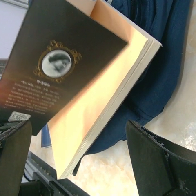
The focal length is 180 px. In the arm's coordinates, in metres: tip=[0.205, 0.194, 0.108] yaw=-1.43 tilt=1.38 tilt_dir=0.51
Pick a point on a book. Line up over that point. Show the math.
Book: at (73, 65)
Going straight down, the gripper lands at: (160, 130)
Gap right in the picture ≈ -0.010 m
Gap up in the picture ≈ 0.058 m
Picture right, in the arm's axes = (cos(yaw), sin(yaw)) = (cos(-1.43), sin(-1.43)) = (0.140, -0.990)
Picture up, in the arm's axes = (-sin(yaw), cos(yaw)) = (0.990, 0.140)
Move = gap right * picture right + gap up * picture up = -0.010 * (0.140, -0.990) + 0.058 * (0.990, 0.140) = (0.056, 0.018) m
Target = tip + move = (0.205, 0.194) + (0.056, 0.018) = (0.261, 0.212) m
Length of the move = sqrt(0.056^2 + 0.018^2) = 0.059 m
Already lined up (within 0.02 m)? 0.059 >= 0.02, so no
